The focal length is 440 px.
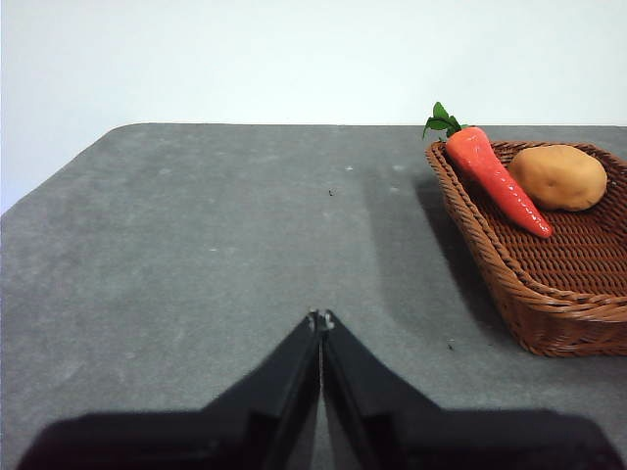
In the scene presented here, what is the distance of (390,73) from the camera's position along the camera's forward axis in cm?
70.1

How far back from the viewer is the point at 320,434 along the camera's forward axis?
0.787 feet

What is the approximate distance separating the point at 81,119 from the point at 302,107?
35.3 centimetres

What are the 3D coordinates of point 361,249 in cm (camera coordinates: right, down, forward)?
(3.6, 1.2, 39.7)

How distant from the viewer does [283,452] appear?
0.077 metres

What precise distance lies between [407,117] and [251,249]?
44.9cm

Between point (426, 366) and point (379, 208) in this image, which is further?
point (379, 208)

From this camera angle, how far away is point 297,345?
106 millimetres

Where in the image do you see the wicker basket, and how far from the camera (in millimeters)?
[550,294], 245 millimeters

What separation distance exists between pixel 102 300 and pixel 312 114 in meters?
0.490

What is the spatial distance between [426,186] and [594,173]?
0.167 m

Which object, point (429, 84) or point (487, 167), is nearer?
point (487, 167)

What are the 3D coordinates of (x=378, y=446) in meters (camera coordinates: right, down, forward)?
(0.008, 0.029, 0.062)

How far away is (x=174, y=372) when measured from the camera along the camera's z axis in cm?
27.2

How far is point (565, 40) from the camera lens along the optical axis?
2.247ft

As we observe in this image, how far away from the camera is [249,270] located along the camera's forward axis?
1.200ft

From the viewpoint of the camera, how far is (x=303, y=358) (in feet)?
0.324

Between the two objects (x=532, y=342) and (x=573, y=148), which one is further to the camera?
(x=573, y=148)
